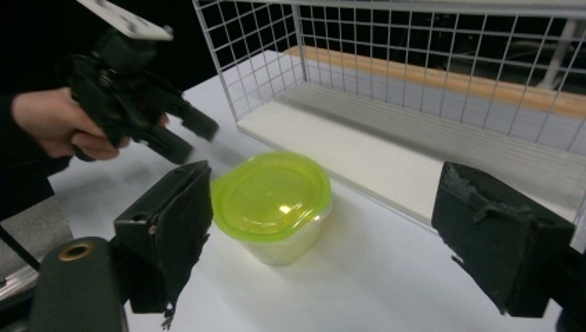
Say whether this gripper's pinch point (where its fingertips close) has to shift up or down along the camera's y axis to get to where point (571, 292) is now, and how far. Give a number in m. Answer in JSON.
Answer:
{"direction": "down", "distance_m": 0.018}

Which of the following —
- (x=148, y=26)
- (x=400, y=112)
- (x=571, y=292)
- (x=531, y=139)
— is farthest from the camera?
(x=400, y=112)

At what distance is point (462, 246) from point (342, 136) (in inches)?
12.04

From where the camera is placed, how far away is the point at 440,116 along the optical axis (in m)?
0.377

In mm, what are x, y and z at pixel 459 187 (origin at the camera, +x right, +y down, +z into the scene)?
(46, 6, 83)

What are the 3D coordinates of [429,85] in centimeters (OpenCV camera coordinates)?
(21.2, -12.5, 46.4)

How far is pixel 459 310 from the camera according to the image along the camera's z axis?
22.0 cm

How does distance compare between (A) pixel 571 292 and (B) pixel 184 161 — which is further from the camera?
(B) pixel 184 161

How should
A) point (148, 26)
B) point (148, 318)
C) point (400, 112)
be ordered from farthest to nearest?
point (400, 112) → point (148, 26) → point (148, 318)

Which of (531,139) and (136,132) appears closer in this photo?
(136,132)

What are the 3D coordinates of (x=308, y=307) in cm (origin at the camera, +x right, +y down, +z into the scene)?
(1.3, 11.4, 24.1)

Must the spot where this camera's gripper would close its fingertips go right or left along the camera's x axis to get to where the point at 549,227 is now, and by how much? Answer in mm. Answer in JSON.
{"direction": "right", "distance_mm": 43}

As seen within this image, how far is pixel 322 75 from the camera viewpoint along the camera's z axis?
546 mm

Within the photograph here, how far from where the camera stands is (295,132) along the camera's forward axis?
0.408 metres

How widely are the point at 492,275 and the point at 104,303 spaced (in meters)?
0.082

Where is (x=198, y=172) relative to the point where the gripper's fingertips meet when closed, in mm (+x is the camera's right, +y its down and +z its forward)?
(-36, -5, -25)

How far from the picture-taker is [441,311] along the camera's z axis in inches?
8.71

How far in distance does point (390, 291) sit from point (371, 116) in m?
0.235

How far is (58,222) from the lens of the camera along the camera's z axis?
3.963ft

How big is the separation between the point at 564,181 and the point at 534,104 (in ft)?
0.509

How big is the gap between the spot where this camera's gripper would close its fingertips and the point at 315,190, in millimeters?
144

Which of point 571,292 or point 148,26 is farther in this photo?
point 148,26

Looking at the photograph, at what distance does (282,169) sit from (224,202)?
0.062 meters

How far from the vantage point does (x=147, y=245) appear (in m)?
0.063

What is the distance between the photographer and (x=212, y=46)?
0.395 meters

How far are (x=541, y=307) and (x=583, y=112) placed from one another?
1.368ft

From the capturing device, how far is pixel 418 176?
308 mm
